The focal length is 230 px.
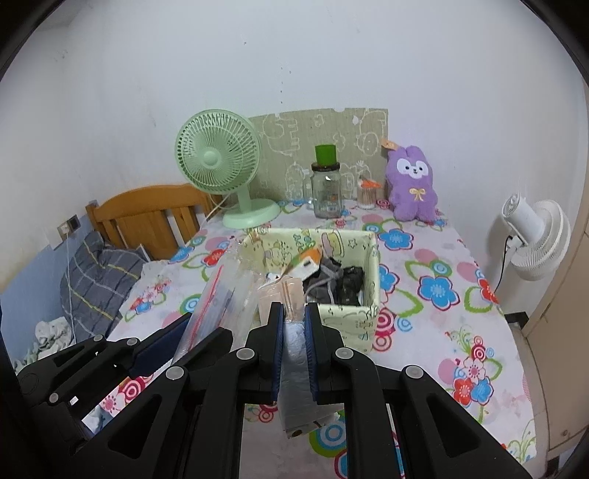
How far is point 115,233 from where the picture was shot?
977 mm

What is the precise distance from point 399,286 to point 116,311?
3.171ft

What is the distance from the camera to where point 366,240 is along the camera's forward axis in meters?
0.325

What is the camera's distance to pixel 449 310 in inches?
11.39

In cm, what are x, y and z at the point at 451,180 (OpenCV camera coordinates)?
(50.4, -22.9, 56.6)

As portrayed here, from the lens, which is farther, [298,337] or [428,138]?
[428,138]

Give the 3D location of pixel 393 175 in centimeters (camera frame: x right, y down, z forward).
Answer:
(26.5, -20.4, 53.3)

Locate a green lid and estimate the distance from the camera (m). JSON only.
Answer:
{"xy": [325, 154], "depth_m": 0.502}

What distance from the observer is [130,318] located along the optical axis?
35.4 cm

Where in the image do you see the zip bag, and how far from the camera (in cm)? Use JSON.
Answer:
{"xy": [220, 290], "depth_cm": 14.5}

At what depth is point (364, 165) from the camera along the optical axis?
0.619 metres

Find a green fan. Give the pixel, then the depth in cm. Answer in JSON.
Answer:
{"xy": [217, 162], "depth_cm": 45.9}

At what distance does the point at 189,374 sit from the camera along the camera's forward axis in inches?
2.66

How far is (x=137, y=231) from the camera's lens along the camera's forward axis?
0.915 meters

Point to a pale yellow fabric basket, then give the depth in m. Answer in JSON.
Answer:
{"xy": [353, 316], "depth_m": 0.211}

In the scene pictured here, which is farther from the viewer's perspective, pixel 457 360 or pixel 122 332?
pixel 122 332

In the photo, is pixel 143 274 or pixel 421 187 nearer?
pixel 421 187

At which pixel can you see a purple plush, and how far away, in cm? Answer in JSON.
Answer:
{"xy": [412, 184], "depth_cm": 49.8}

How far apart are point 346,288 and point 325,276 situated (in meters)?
0.033

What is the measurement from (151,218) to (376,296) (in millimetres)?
965

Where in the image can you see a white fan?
(533, 235)

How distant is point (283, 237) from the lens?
0.358 meters

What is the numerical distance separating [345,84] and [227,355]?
2.206 ft
